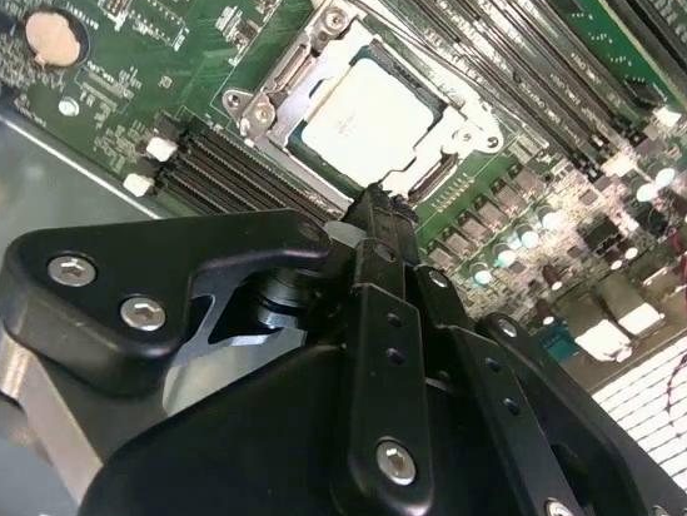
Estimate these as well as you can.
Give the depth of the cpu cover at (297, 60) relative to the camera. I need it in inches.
7.3 inches.
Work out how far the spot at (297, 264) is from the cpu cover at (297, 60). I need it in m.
0.111 meters.
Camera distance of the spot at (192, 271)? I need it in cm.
8.2 centimeters.
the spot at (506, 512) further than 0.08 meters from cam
No.
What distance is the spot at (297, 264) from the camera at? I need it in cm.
10.5 centimeters.
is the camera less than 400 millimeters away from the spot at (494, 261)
Yes.
